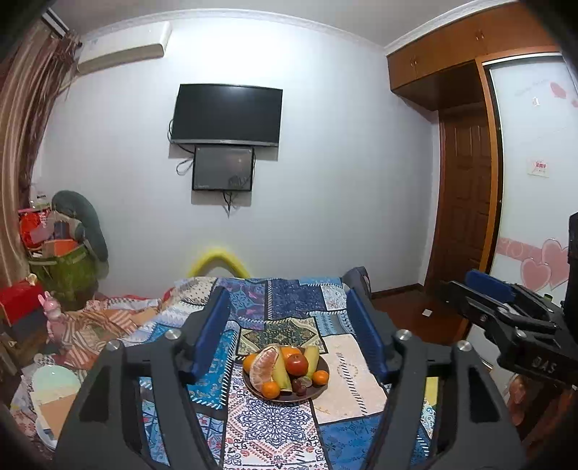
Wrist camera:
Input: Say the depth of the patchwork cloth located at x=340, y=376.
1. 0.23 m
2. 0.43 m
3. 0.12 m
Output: 2.
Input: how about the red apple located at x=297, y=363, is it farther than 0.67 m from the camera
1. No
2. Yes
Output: 1.
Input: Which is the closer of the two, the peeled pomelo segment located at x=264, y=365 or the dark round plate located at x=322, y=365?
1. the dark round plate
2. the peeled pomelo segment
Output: 2.
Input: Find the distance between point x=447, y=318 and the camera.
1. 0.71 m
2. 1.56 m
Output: 2.
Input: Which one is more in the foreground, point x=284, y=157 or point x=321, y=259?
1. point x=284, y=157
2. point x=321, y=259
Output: 1.
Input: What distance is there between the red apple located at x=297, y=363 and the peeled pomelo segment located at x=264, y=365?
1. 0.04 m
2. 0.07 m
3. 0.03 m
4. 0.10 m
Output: 2.
